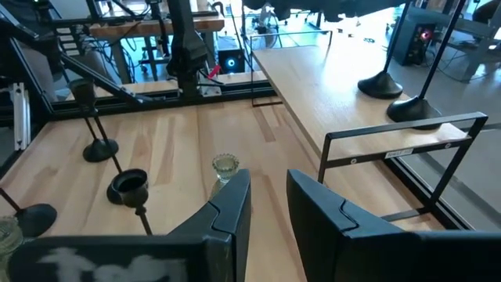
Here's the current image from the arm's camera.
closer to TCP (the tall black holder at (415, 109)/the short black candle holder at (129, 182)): the short black candle holder
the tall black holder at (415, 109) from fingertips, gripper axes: 20.9 cm right, 2.5 cm down, 23.1 cm forward
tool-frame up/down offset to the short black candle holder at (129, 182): 6.8 cm down
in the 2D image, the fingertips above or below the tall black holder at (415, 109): below
